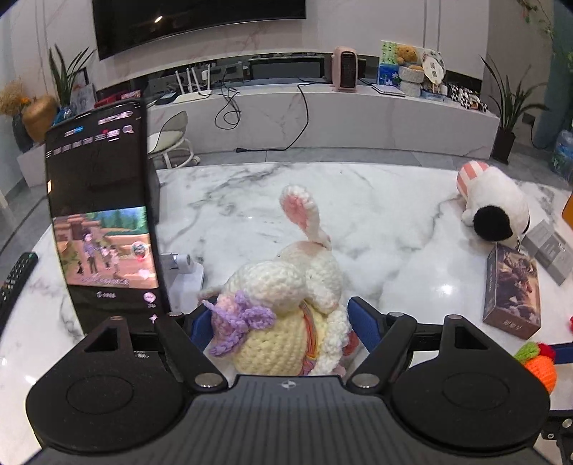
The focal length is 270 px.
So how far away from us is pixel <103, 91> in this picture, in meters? ~1.256m
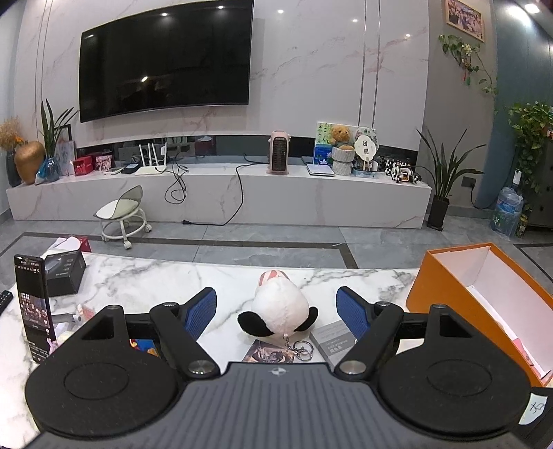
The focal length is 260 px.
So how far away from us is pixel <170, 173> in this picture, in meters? ~1.387m
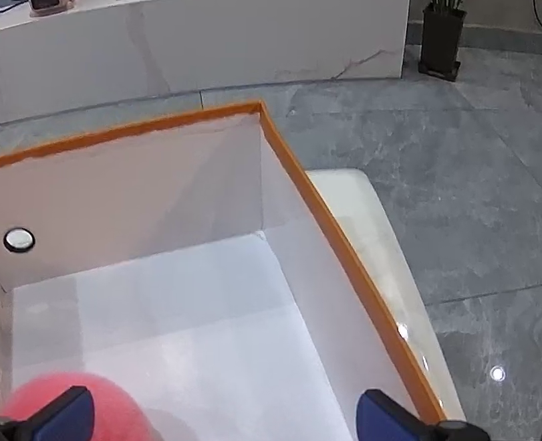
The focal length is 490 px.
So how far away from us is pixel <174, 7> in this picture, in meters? ~1.238m
